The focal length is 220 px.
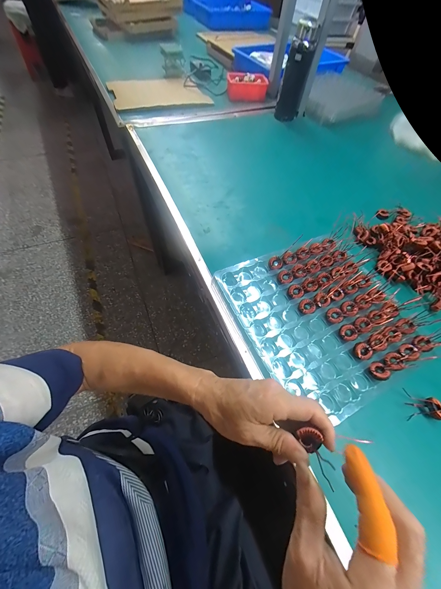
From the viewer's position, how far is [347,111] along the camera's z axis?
0.82m

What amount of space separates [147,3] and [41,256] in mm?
2020

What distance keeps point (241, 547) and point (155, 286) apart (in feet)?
3.52

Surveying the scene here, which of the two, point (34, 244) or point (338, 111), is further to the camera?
point (34, 244)

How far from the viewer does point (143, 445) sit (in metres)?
0.36

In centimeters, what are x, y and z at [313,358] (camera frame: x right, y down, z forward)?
(14.5, 10.0, 34.7)

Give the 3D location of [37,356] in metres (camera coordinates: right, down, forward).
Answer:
(-0.234, 0.079, 0.285)

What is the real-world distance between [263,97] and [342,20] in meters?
1.44

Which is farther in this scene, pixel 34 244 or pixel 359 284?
pixel 34 244

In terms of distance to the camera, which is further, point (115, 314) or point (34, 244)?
point (34, 244)

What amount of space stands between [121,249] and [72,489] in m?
1.29

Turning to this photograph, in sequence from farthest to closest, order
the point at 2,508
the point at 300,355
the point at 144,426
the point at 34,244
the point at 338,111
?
the point at 34,244, the point at 338,111, the point at 144,426, the point at 300,355, the point at 2,508

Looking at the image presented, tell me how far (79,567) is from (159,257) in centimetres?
125.4

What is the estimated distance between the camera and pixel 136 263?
1299mm

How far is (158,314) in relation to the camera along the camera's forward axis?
1.14 meters

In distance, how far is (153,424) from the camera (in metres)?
0.40

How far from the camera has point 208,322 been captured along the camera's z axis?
114.1cm

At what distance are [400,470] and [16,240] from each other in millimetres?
1756

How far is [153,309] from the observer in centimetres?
115.2

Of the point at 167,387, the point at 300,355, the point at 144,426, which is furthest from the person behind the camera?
the point at 144,426

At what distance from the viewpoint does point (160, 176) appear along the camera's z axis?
0.58 meters

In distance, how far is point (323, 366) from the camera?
1.133 feet

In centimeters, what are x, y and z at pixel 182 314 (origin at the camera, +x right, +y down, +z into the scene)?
(-19.6, 10.3, 115.4)
